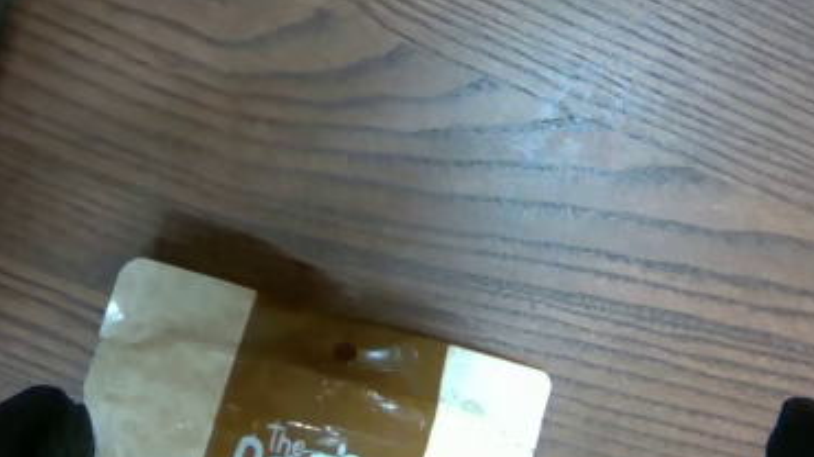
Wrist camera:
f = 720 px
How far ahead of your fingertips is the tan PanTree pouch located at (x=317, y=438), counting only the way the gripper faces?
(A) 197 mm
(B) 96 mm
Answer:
B
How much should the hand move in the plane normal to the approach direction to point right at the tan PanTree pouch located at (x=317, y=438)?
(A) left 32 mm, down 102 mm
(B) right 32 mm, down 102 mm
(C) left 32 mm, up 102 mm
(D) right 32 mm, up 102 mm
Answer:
A
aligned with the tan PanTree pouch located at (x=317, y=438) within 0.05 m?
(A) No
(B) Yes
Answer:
A
